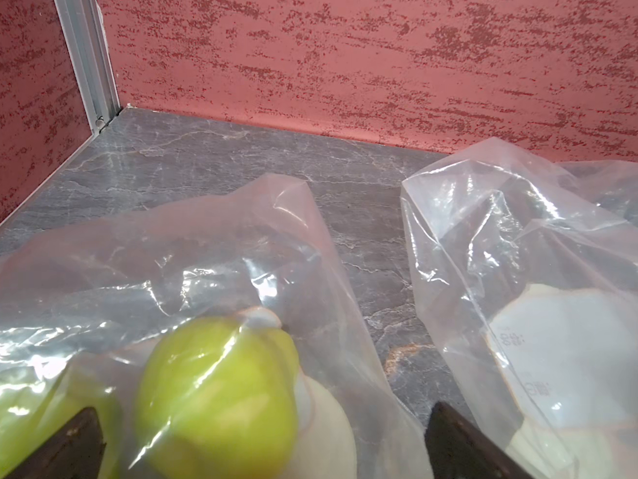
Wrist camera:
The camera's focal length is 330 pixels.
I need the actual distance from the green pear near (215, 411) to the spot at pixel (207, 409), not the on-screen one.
3mm
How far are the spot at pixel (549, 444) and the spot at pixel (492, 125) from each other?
352mm
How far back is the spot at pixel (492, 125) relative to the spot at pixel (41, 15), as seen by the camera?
155mm
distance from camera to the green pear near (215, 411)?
124mm
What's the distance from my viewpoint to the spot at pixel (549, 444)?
209mm
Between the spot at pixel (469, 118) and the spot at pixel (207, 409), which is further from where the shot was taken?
the spot at pixel (469, 118)
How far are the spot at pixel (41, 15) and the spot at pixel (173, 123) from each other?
162mm
